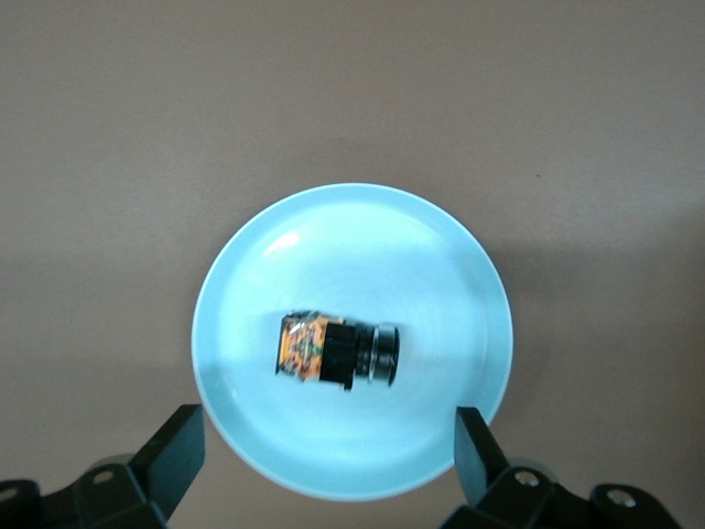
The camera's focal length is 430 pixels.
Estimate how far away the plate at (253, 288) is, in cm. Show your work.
Actual size ≈ 18.6 cm
Opposite edges: (245, 461), (457, 221)
Size in the image = √((457 - 245)² + (461 - 221)²) = 320 px
Depth = focal length × actual size / size in the image = 430 × 18.6 / 320 = 25.0 cm
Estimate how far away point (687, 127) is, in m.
0.264
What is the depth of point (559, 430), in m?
0.274
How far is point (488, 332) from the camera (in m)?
0.255
